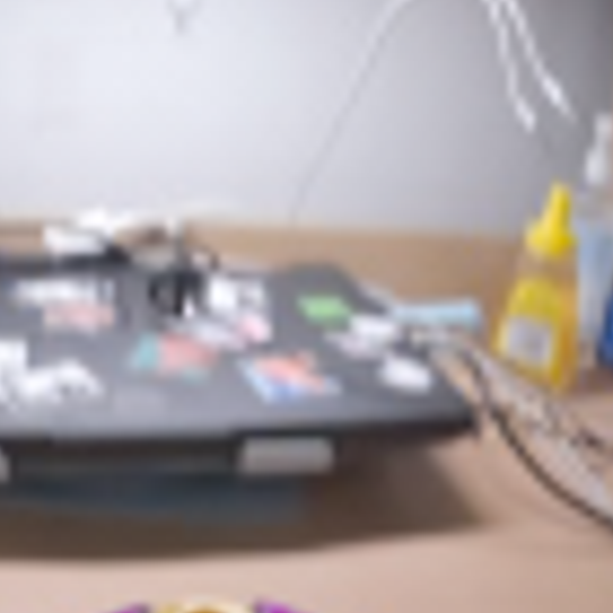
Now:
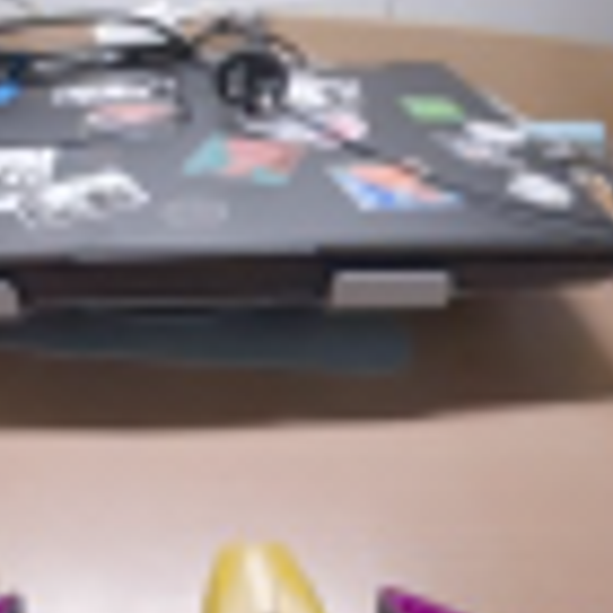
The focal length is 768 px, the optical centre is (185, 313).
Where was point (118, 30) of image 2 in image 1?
[65, 237]
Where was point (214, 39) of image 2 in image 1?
[146, 248]
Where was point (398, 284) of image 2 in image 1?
[293, 454]
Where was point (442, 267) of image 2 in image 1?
[328, 437]
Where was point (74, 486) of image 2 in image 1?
[51, 603]
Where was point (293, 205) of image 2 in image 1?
[212, 396]
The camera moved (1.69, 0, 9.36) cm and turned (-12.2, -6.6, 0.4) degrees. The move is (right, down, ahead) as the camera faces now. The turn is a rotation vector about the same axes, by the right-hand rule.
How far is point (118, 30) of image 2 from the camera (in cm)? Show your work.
In image 1: (65, 237)
Lens distortion: too large to triangulate
Estimated depth: about 45.7 cm
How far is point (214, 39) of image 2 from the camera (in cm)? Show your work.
In image 1: (146, 248)
Lens distortion: too large to triangulate
Estimated depth: about 47.4 cm
